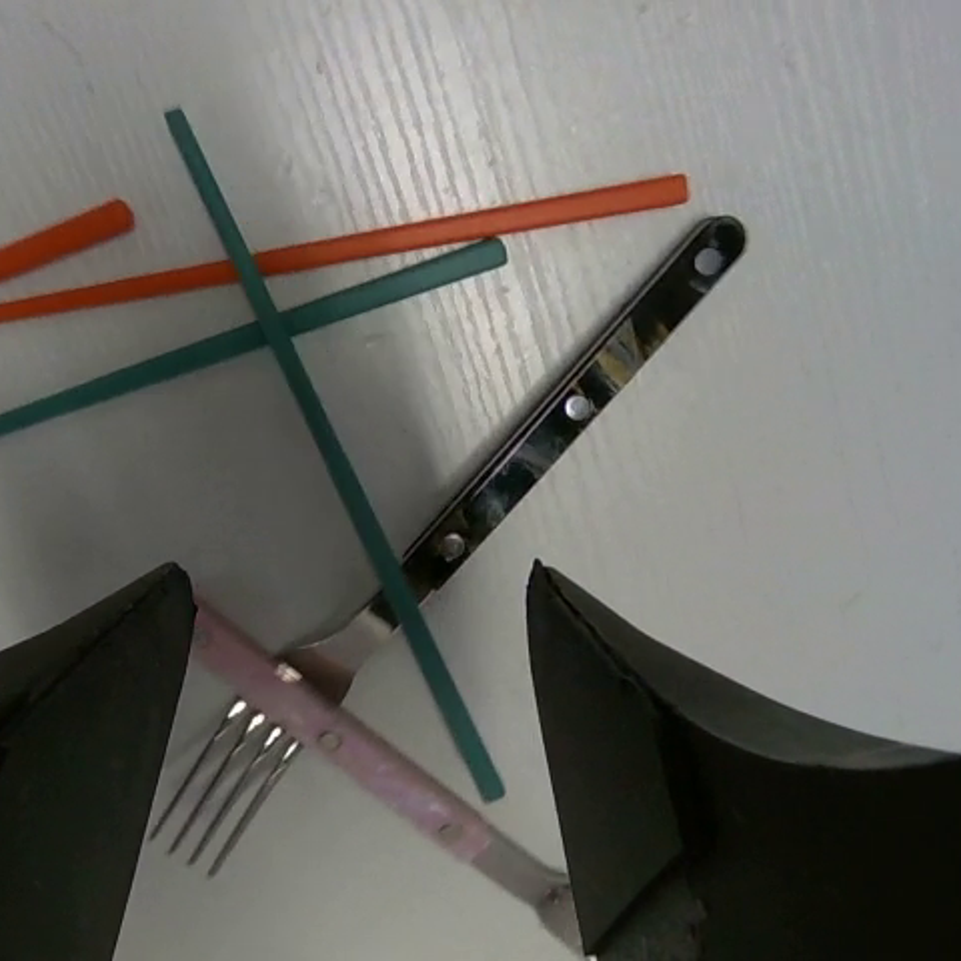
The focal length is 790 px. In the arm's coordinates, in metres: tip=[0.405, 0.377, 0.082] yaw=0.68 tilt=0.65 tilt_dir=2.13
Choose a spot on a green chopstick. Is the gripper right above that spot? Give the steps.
Green chopstick: pixel (397, 591)
Where the gripper would land: (347, 506)
Offset right in the picture ≈ 0.013 m
Offset up in the picture ≈ -0.021 m
Picture right, in the arm's axes = (cos(yaw), sin(yaw)) = (cos(0.68), sin(0.68)) = (0.778, 0.629)
Picture up, in the arm's axes = (-sin(yaw), cos(yaw)) = (-0.629, 0.778)
Move = offset right × picture right + offset up × picture up = 0.013 × (0.778, 0.629) + (-0.021) × (-0.629, 0.778) = (0.023, -0.008) m
Goal = tip + move = (0.405, 0.377) + (0.023, -0.008) = (0.428, 0.369) m
Distance to move = √(0.023² + (-0.008)²) = 0.024 m
Lined up (within 0.02 m)? 0.024 ≥ 0.02, so no
